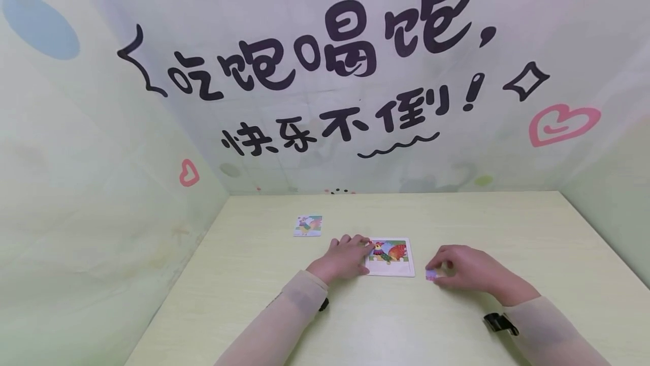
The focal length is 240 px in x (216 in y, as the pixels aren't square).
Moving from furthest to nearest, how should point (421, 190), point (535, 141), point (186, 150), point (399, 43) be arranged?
1. point (421, 190)
2. point (186, 150)
3. point (535, 141)
4. point (399, 43)

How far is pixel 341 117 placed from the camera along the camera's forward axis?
0.535 meters

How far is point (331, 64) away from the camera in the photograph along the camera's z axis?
451 mm

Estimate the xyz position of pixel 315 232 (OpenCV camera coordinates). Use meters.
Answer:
(-0.028, 0.153, 0.649)

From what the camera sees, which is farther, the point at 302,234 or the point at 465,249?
the point at 302,234

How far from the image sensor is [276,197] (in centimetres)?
77.7

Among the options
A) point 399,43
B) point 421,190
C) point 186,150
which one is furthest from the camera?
point 421,190

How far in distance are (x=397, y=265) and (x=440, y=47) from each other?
1.611 ft

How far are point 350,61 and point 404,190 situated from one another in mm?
433

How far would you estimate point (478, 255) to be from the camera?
0.439 meters

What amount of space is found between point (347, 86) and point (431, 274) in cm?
47.7

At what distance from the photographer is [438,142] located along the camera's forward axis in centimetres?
57.2

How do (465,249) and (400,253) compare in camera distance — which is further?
(400,253)

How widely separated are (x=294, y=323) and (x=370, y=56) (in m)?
0.538

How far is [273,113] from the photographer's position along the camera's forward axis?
545 millimetres

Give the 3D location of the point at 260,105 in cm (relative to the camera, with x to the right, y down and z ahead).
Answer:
(-14.8, -19.1, 53.4)

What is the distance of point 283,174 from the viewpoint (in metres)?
0.701

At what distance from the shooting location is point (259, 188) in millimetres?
772

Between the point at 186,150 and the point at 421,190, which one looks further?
the point at 421,190

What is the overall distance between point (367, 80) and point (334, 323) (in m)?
0.532

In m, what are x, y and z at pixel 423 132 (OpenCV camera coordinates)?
(0.229, -0.129, 0.555)

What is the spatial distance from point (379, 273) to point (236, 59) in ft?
1.893

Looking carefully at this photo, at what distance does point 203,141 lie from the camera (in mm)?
644
